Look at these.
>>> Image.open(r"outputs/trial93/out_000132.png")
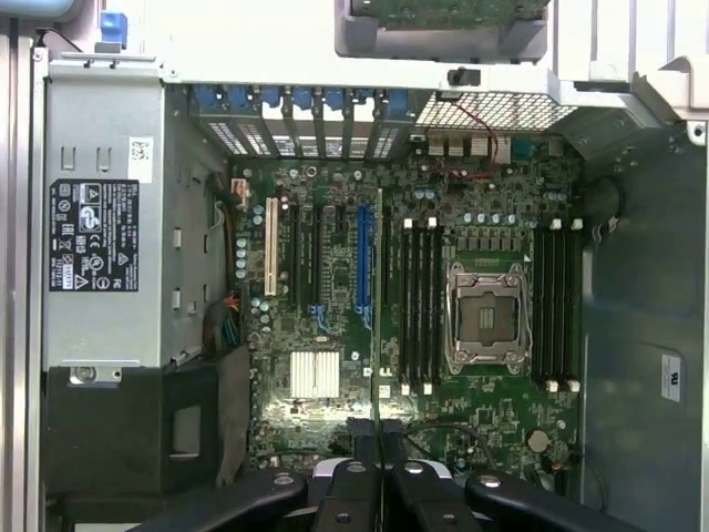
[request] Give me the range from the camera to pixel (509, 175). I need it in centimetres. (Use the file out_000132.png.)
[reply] 40.6 cm
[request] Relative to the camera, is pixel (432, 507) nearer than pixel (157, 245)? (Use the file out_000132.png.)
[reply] yes
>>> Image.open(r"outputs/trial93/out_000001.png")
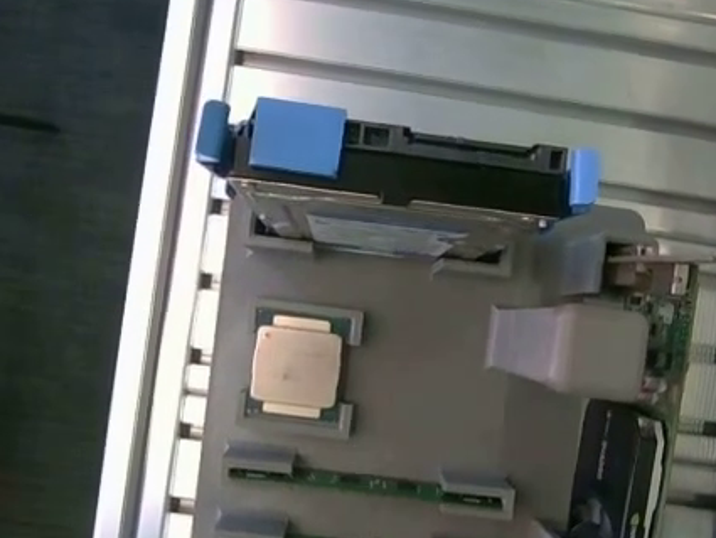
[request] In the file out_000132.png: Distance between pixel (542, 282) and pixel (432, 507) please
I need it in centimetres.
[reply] 36.2 cm
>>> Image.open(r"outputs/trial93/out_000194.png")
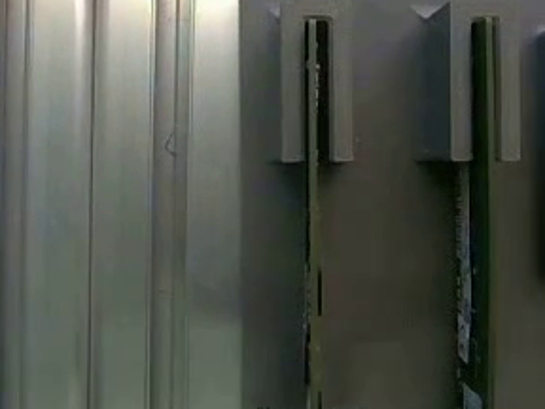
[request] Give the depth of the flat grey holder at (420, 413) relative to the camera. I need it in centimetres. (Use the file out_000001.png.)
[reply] 34.1 cm
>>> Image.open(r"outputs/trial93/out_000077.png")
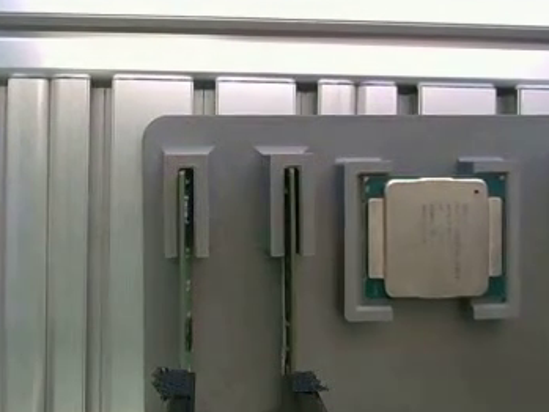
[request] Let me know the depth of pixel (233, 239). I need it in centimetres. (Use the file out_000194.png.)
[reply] 18.5 cm
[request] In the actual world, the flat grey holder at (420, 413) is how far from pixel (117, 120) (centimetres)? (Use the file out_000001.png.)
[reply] 105.6 cm
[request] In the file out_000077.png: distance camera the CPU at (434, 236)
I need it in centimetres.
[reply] 23.0 cm
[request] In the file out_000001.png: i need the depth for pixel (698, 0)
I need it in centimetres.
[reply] 36.7 cm
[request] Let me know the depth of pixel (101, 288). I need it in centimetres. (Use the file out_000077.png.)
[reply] 23.6 cm
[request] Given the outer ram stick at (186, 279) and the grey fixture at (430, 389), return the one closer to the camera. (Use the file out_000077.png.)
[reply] the outer ram stick
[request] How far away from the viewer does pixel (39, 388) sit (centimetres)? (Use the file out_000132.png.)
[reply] 24.1 cm
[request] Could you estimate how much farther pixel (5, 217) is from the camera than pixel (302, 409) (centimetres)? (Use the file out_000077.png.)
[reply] 10.7 cm
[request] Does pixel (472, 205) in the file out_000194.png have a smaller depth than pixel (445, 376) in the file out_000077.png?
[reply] yes
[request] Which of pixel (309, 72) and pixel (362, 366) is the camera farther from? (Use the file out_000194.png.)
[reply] pixel (362, 366)
